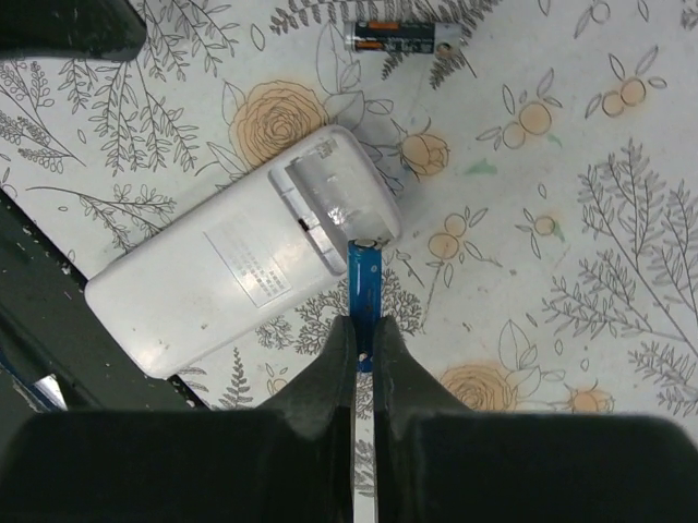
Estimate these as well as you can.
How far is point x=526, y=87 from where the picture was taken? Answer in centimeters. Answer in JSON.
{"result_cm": 17.6}
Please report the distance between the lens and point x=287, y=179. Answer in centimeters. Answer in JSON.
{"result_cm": 17.9}
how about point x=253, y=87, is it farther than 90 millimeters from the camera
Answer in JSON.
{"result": true}
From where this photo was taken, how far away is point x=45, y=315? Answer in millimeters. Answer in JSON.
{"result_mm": 226}
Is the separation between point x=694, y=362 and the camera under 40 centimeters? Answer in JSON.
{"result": true}
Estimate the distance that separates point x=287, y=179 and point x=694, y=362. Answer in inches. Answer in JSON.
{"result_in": 7.7}
